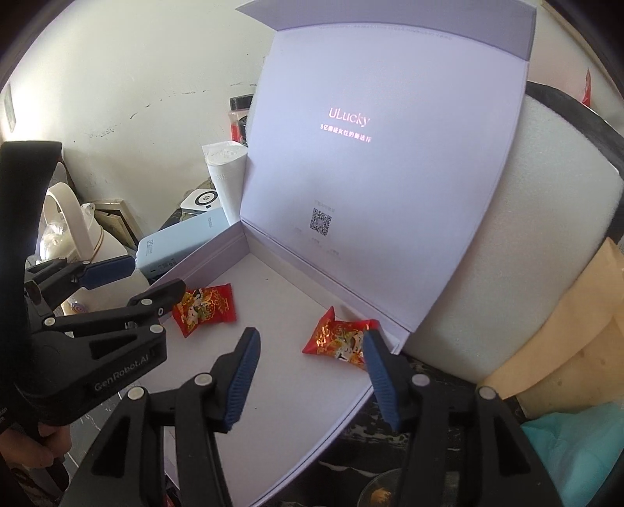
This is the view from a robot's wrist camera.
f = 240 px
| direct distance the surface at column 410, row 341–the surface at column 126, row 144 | 74.4 centimetres |
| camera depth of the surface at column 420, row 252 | 15.1 centimetres |
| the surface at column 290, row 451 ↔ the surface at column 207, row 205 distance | 35.6 centimetres |
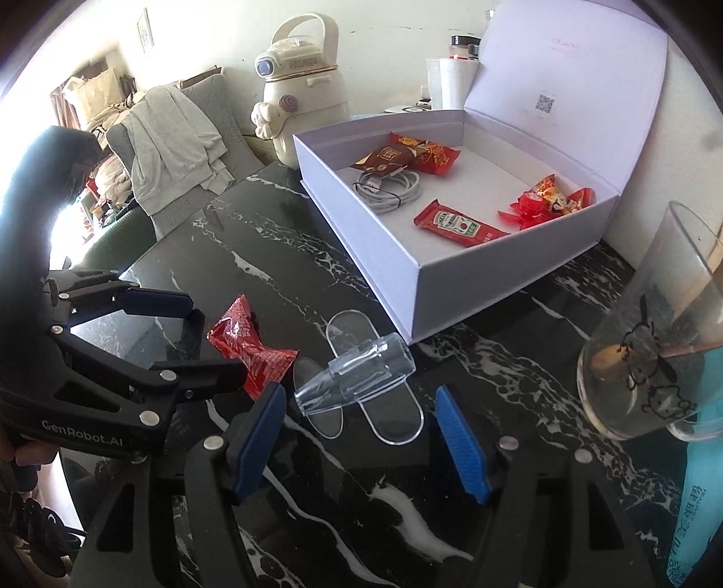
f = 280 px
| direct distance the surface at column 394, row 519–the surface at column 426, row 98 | 57.3 centimetres |
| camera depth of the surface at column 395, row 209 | 21.9 centimetres |
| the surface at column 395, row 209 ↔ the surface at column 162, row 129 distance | 83.7 centimetres |
